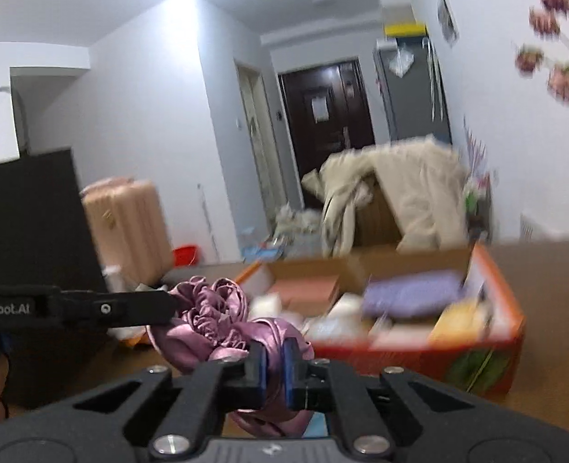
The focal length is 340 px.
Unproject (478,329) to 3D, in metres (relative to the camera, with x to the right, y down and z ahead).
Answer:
(0.177, 0.084, 0.263)

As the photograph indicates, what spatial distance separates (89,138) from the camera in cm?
309.1

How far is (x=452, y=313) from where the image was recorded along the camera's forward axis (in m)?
0.301

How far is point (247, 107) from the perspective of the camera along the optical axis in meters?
3.654

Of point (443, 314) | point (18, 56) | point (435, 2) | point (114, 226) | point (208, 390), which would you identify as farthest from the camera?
point (18, 56)

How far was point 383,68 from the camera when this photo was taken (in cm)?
265.0

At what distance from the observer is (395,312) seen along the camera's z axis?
1.247 ft

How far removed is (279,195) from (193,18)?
92.78 inches

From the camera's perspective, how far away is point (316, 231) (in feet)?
12.702

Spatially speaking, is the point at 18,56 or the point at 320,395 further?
the point at 18,56

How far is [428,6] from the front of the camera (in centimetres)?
214.6

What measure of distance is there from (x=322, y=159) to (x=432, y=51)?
243.1 cm

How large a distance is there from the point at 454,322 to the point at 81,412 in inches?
12.09

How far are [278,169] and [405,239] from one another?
327.8cm

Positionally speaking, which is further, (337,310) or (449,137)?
(449,137)

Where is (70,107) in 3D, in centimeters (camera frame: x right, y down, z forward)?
(-235.1, -144.8, 305.9)

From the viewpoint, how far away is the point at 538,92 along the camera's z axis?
2.857 feet

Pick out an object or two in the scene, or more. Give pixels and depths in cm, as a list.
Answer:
- purple cloth [410, 296]: 39.2 cm
- open orange box [501, 301]: 27.1 cm
- black paper bag [17, 218]: 34.8 cm
